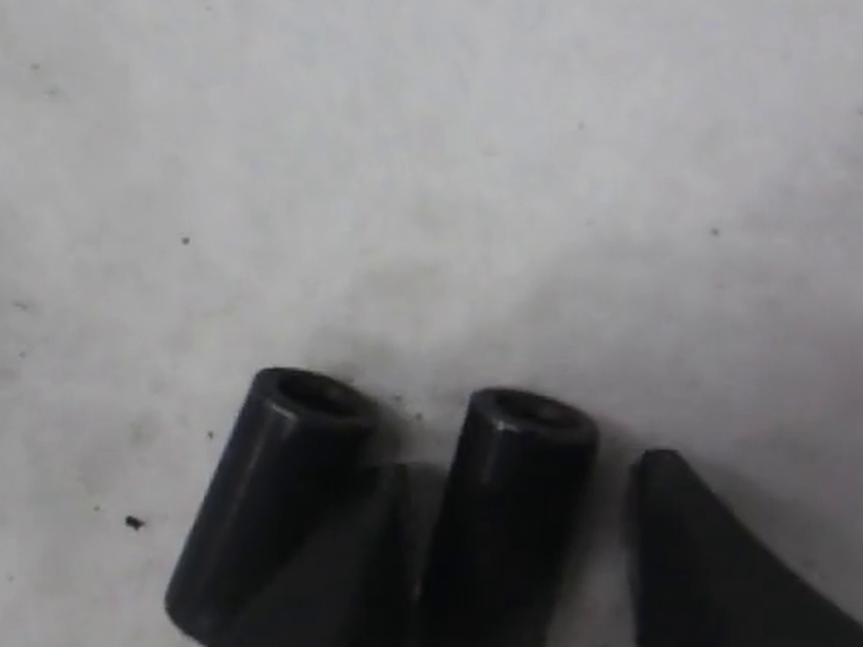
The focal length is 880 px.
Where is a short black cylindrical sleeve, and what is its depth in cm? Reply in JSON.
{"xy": [505, 581], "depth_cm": 11.4}
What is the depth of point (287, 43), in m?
0.128
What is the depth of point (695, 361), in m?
0.127
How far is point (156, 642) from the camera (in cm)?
14.3
